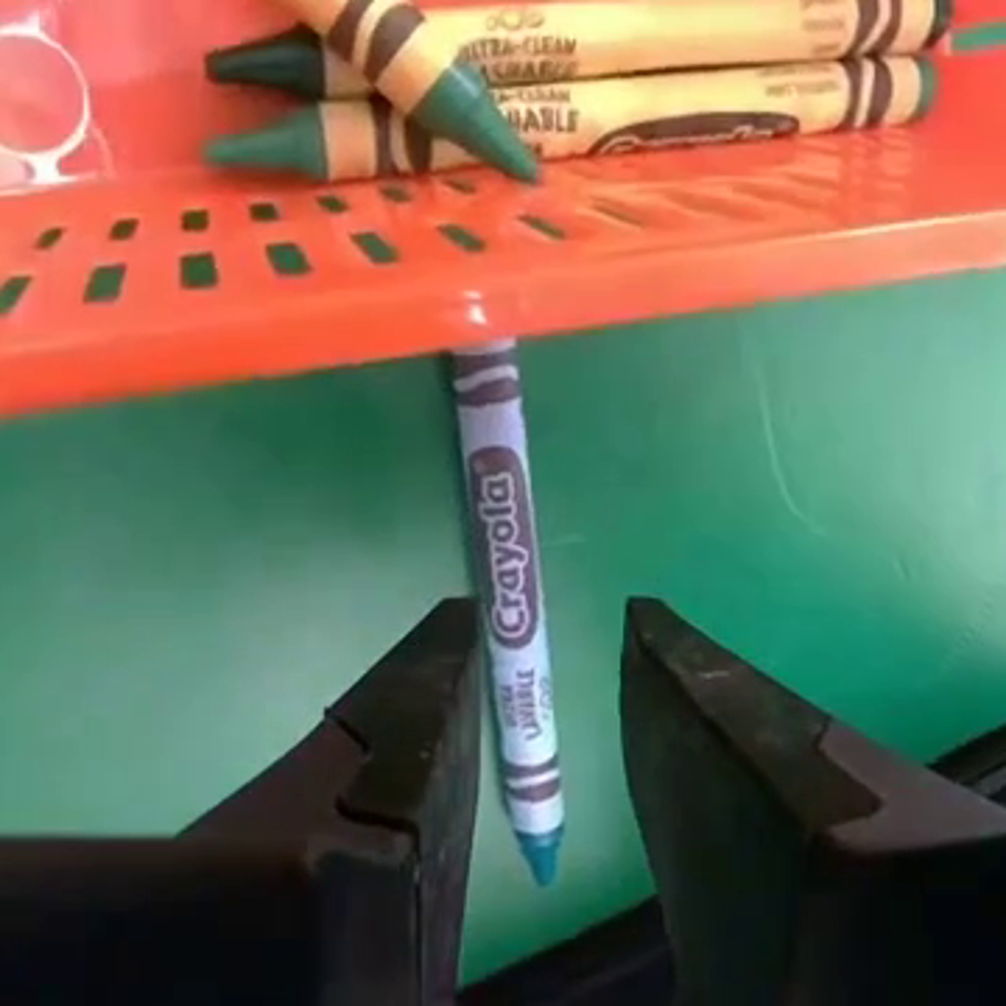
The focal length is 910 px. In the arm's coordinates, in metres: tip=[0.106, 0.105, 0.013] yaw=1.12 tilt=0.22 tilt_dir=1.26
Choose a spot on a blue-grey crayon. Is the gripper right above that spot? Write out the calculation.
Blue-grey crayon: at (507, 604)
Spot straight below the gripper: (522, 580)
Gap right in the picture ≈ -0.002 m
Gap up in the picture ≈ -0.003 m
Picture right, in the arm's axes = (cos(yaw), sin(yaw)) = (cos(1.12), sin(1.12)) = (0.436, 0.900)
Picture up, in the arm's axes = (-sin(yaw), cos(yaw)) = (-0.900, 0.436)
Move = gap right × picture right + gap up × picture up = -0.002 × (0.436, 0.900) + (-0.003) × (-0.900, 0.436) = (0.002, -0.003) m
Target = tip + move = (0.106, 0.105) + (0.002, -0.003) = (0.108, 0.102) m
Length of the move = √(0.002² + (-0.003)²) = 0.004 m
Lined up (within 0.02 m)? 0.004 < 0.02, so yes
